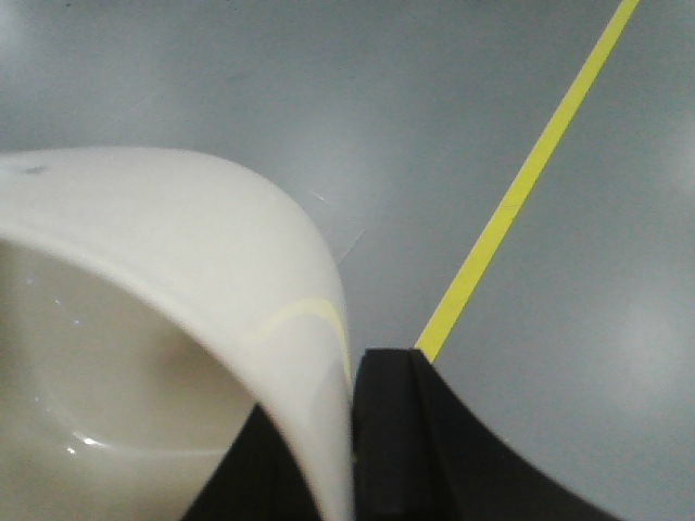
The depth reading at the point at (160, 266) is 86 mm.
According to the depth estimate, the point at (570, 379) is 1171 mm from the camera.
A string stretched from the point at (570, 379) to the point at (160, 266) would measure 1236 mm.
